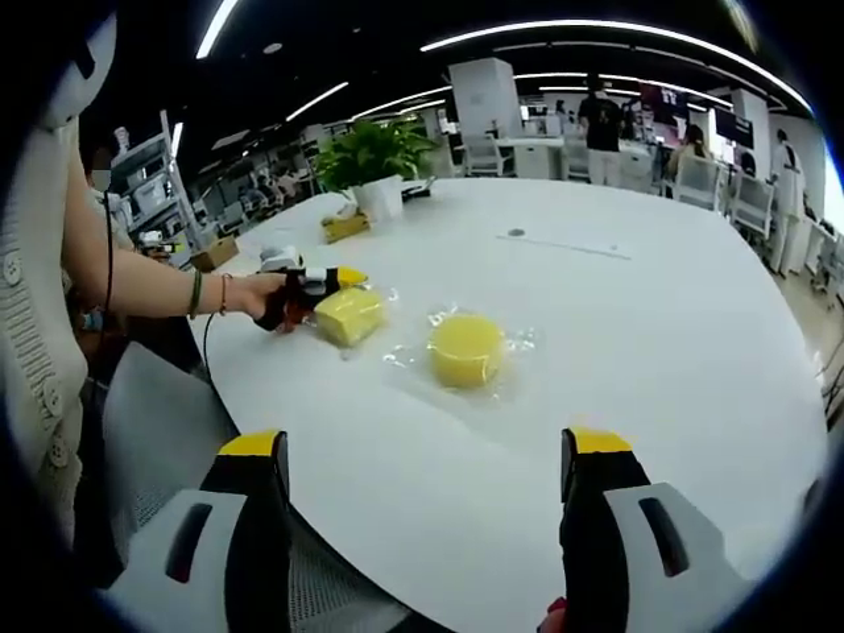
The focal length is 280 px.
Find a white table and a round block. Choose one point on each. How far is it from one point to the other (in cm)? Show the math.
White table: at (633, 330), depth ≈ 27.6 cm
Round block: at (466, 350), depth ≈ 26.9 cm
Difference across the image ≈ 22.1 cm
Depth difference = 27.6 − 26.9 = 0.7 cm
Distance = √(difference across the image² + depth difference²) = √(22.1² + 0.7²) = 22.1 cm
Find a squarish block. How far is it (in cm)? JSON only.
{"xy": [350, 317], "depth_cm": 35.3}
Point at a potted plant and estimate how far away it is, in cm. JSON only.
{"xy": [369, 152], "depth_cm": 65.5}
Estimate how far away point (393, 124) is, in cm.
66.9
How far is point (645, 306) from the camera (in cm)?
30.0
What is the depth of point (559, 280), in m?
0.392
